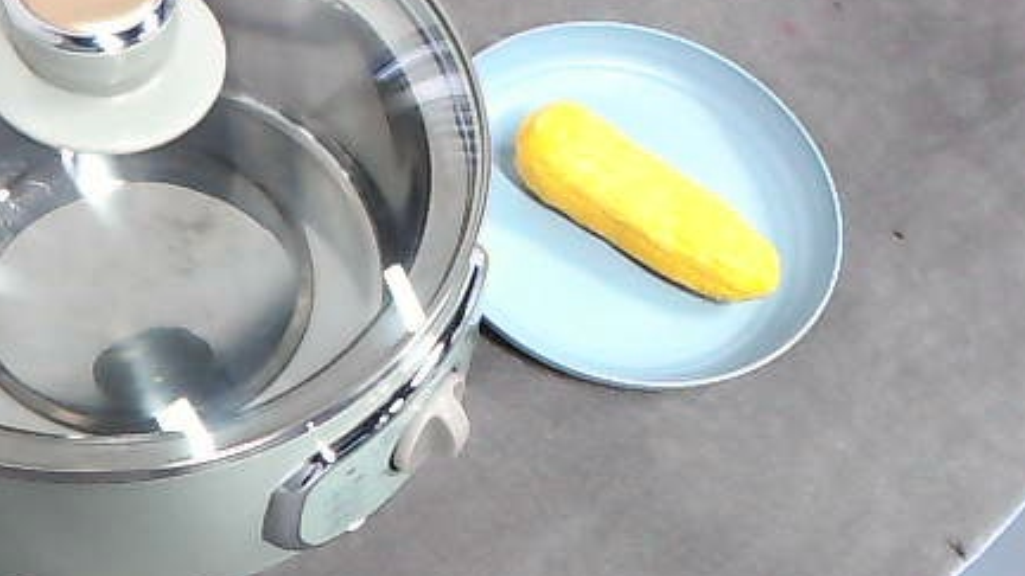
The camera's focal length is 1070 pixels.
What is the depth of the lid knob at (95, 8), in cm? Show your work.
Physical size ≈ 4.4 cm
Endpoints: (3, 8), (174, 8)
Apparent size = 174 - 3 = 171 px
Distance = focal length × physical size / apparent size = 1070 × 4.4 / 171 = 27.5 cm
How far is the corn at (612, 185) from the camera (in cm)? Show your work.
Physical size ≈ 13.4 cm
Endpoints: (523, 126), (770, 290)
Apparent size = √((770 - 523)² + (290 - 126)²) = 296 px
Distance = focal length × physical size / apparent size = 1070 × 13.4 / 296 = 48.4 cm
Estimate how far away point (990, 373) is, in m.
0.50
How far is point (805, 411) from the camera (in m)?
0.48
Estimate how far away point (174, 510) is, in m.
0.32
